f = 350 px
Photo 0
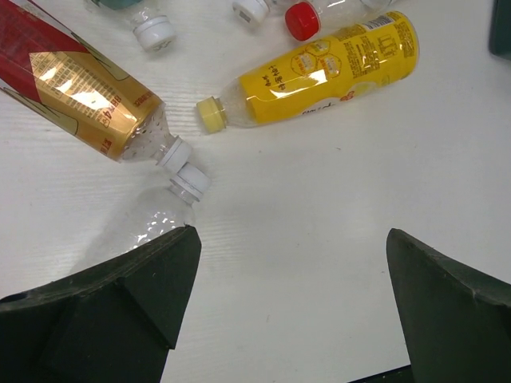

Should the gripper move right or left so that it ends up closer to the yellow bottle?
right
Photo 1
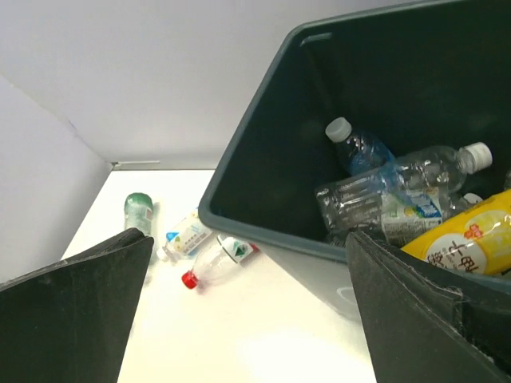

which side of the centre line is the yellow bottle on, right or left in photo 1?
right
